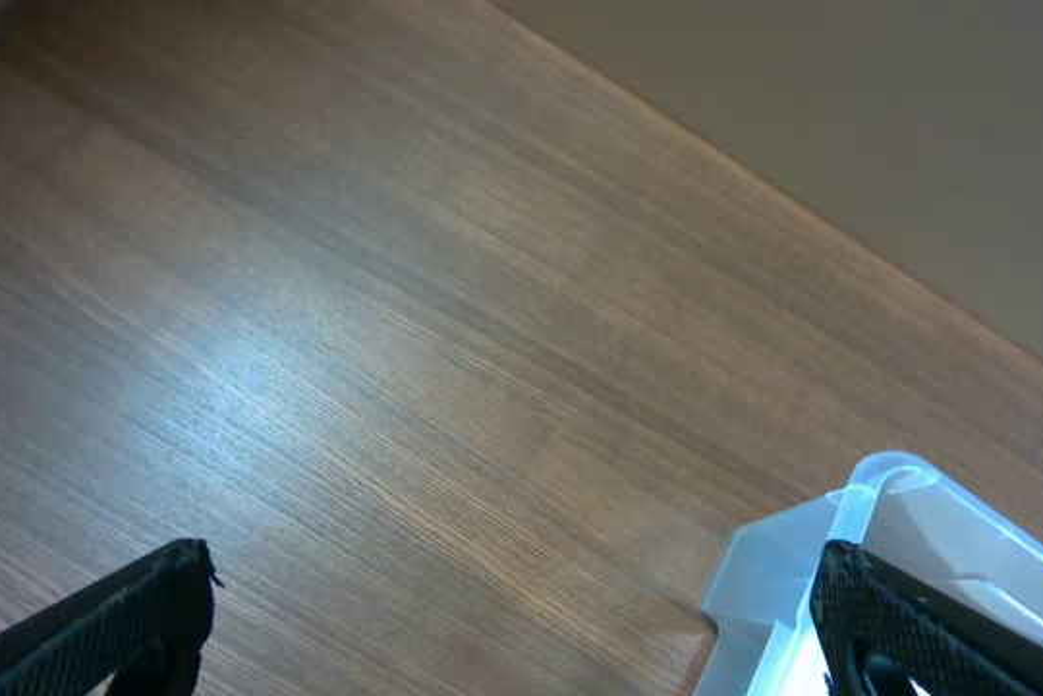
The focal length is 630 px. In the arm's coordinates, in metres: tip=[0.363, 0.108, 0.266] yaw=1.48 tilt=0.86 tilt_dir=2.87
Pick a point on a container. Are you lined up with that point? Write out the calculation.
Container: at (899, 511)
Where the gripper would land if it went straight down: (413, 592)
Gap right in the image ≈ 0.228 m
Gap up in the image ≈ 0.039 m
Image right, in the arm's axes = (cos(yaw), sin(yaw)) = (cos(1.48), sin(1.48)) = (0.091, 0.996)
Image up, in the arm's axes = (-sin(yaw), cos(yaw)) = (-0.996, 0.091)
Move = gap right · image right + gap up · image up = 0.228 · (0.091, 0.996) + 0.039 · (-0.996, 0.091) = (-0.018, 0.231) m
Goal = tip + move = (0.363, 0.108) + (-0.018, 0.231) = (0.345, 0.339) m
Length of the move = √((-0.018)² + 0.231²) = 0.232 m
Lined up (within 0.02 m)? 0.232 ≥ 0.02, so no
